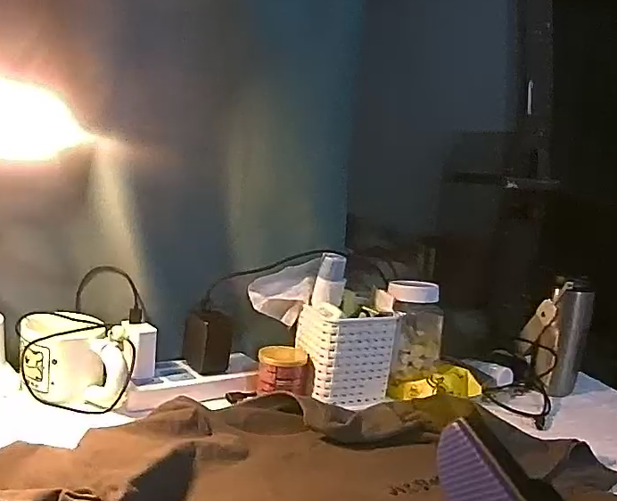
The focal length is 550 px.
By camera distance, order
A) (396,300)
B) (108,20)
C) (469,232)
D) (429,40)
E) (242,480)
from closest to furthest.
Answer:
(242,480) < (108,20) < (396,300) < (429,40) < (469,232)

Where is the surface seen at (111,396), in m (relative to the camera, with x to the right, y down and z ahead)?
(-0.200, 0.152, 0.528)

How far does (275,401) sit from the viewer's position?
57.8 centimetres

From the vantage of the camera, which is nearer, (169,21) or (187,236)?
(169,21)

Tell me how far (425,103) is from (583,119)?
398 millimetres

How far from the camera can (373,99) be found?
0.759 meters

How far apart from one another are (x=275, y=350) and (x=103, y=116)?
328 mm

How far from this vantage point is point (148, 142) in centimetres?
54.9

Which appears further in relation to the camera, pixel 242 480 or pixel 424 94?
pixel 424 94

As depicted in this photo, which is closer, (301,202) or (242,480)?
(242,480)

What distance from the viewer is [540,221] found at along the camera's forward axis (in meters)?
0.857

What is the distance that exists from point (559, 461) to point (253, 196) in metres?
0.442

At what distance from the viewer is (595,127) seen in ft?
3.169

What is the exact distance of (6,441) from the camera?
1.410 ft

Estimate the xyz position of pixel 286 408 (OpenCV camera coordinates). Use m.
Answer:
(-0.021, 0.170, 0.575)

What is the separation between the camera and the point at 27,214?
54.1 centimetres

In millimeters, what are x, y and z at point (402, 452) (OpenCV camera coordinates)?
(102, 204, 532)

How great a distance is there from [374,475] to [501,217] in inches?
21.21

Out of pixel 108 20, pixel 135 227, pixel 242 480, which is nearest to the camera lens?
pixel 242 480

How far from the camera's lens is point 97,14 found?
19.27 inches

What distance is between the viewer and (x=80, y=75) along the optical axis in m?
0.500

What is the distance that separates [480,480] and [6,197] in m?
0.562

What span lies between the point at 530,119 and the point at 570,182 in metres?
0.197
